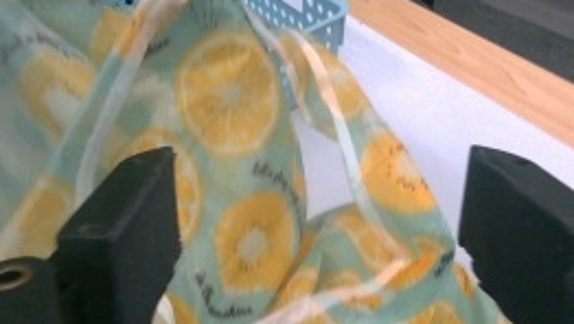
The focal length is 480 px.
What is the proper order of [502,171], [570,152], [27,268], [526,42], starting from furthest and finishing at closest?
1. [526,42]
2. [570,152]
3. [502,171]
4. [27,268]

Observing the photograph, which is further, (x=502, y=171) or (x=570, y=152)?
(x=570, y=152)

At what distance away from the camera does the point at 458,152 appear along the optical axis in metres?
0.381

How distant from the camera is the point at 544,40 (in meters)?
1.539

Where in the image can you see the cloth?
(253,209)

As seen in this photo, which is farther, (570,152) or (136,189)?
(570,152)

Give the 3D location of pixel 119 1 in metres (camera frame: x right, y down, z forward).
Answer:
(-0.177, -0.171, 0.495)

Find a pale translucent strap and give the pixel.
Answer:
(351,163)

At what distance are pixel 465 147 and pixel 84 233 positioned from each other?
1.182 ft

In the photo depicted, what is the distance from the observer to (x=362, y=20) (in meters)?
0.567

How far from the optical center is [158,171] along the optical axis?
0.088 m

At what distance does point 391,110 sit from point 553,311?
366 millimetres

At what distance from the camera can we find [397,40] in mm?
536

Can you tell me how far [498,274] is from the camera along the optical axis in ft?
0.291

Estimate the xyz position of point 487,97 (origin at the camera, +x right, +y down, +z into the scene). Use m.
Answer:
(0.193, -0.062, 0.461)

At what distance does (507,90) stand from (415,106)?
0.352 ft

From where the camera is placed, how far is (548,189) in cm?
8.1

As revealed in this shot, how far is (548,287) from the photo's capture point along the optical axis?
7.4 centimetres
